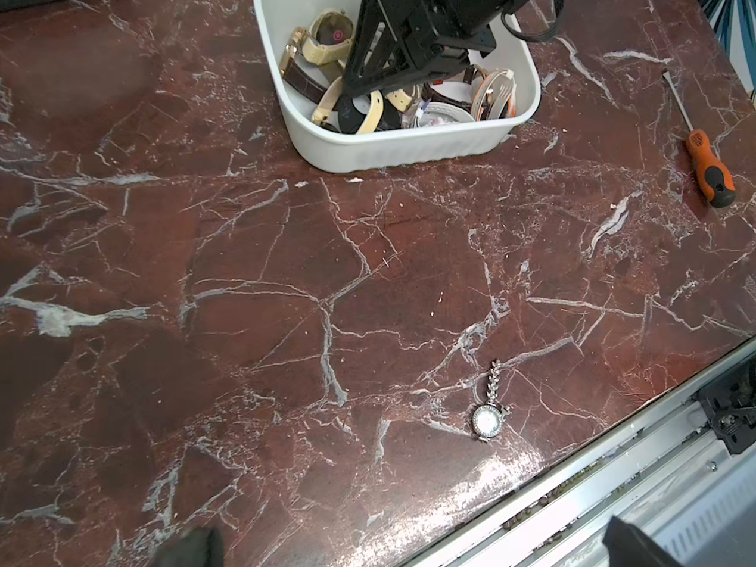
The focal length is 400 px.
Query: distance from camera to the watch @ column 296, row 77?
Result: Roughly 34.9 centimetres
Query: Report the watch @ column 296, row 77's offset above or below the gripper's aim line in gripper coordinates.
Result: Up 10.4 centimetres
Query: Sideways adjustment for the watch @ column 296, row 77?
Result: Left 10.2 centimetres
